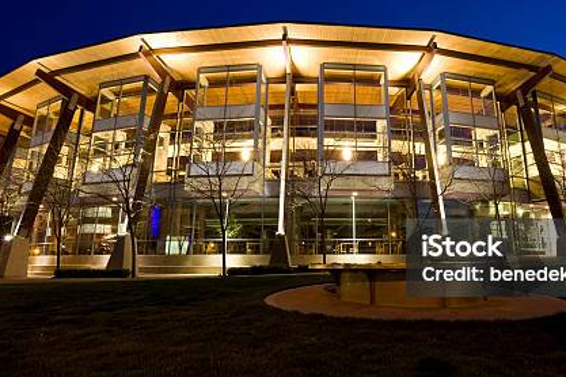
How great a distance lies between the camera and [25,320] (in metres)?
9.14

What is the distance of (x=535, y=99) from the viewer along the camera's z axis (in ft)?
115

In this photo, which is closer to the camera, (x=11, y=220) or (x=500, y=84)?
(x=500, y=84)

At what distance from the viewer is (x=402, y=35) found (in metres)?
30.0

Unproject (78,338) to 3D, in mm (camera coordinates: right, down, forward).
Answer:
(-3386, 2491, 7273)

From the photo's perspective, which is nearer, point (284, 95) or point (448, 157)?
point (448, 157)

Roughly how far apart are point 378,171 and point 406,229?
17.3 feet

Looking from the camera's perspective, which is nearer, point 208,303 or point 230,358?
point 230,358

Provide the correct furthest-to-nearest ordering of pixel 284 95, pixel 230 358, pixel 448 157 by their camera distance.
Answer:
pixel 284 95 > pixel 448 157 > pixel 230 358

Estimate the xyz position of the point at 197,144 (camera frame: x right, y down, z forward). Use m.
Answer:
(-6.95, -3.73, 33.74)

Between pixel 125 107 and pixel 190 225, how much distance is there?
13.7 meters

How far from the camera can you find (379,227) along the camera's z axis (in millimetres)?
31850

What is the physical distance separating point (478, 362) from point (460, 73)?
34699 mm

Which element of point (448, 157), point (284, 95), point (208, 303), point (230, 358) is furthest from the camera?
point (284, 95)

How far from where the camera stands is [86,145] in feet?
138

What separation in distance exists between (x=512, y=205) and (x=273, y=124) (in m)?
22.6

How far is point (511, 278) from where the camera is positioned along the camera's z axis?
33.7ft

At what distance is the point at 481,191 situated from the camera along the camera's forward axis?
102 ft

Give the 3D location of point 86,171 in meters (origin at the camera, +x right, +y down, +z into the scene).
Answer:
(-16.58, -1.56, 36.05)

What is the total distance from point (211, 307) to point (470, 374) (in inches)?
268

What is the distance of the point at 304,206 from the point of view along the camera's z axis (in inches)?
1276

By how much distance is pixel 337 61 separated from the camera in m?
33.6

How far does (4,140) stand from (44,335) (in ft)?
169
